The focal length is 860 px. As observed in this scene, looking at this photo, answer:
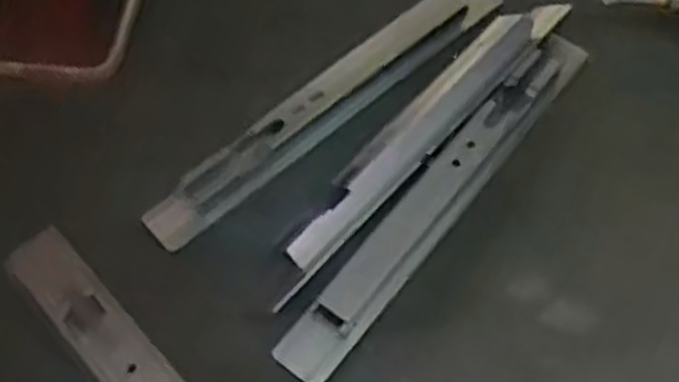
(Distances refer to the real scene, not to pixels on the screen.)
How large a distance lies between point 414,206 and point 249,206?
7.8cm

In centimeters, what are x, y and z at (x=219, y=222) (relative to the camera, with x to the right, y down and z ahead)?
(-5.7, 1.5, 40.4)

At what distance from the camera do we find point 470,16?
450 mm

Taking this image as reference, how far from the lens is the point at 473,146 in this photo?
40.4 cm

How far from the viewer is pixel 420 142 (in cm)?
40.3

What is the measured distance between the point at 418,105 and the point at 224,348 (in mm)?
146

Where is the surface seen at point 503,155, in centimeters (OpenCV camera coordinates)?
(7.8, -1.7, 40.8)

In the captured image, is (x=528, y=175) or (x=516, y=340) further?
(x=528, y=175)

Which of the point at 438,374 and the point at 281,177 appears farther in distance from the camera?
the point at 281,177

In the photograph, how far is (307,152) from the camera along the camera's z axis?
0.410 meters

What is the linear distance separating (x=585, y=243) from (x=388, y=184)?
9.2 centimetres

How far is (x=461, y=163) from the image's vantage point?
39.9 cm

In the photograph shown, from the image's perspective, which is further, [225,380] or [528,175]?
[528,175]

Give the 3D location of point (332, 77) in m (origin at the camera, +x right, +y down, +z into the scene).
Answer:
(-0.003, -0.056, 0.422)

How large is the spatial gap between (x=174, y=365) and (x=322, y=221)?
89 millimetres

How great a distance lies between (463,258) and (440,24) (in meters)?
0.131

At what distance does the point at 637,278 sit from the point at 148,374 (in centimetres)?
21.3

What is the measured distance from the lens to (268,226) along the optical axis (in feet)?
1.298

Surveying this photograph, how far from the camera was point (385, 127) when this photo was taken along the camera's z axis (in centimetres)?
40.7

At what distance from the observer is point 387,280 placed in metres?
0.379

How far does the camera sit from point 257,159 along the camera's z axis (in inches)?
16.10
